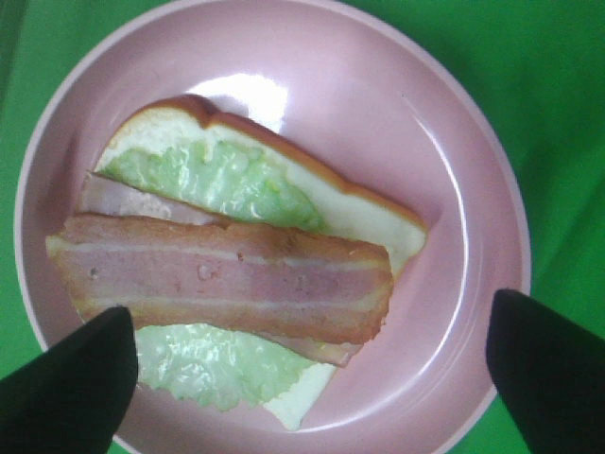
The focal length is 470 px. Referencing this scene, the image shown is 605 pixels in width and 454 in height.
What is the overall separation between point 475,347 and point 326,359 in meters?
0.061

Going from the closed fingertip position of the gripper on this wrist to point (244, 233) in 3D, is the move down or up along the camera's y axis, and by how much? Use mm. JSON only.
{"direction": "up", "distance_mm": 22}

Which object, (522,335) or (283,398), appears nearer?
(522,335)

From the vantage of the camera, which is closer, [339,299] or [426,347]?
[339,299]

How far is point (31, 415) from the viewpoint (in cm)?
7.5

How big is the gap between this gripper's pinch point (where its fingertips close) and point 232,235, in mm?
76

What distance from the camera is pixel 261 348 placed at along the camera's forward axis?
20.0cm

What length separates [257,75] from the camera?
0.643 ft

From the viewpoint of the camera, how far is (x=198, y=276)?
19.3 cm

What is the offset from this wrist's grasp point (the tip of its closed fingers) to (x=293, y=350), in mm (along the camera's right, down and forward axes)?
(-4, 26, 75)

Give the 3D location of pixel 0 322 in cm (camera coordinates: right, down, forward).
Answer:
(-15.8, 5.8, 24.9)

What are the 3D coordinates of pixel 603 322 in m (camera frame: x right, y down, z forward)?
(0.128, 0.047, 0.202)

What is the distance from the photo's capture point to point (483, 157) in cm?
17.1

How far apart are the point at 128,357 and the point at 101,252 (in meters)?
0.095

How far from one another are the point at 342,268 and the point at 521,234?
0.065 metres

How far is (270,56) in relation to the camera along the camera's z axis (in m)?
0.193

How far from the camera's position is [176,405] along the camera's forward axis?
8.95 inches

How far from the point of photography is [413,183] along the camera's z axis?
19.6 centimetres

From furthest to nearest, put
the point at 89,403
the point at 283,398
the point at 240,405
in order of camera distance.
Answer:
the point at 240,405 → the point at 283,398 → the point at 89,403

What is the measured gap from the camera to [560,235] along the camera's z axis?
0.198 meters

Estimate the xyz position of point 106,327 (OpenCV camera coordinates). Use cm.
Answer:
(-4.2, 2.5, 10.2)

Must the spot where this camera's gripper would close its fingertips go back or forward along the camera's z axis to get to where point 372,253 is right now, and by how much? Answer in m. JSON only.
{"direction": "forward", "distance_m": 0.058}

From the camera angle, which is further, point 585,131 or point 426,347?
point 426,347

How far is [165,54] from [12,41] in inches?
3.21

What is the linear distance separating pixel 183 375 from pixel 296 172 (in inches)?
4.04

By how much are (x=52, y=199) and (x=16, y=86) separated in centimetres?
6.1

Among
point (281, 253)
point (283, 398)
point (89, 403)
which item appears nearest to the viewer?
point (89, 403)
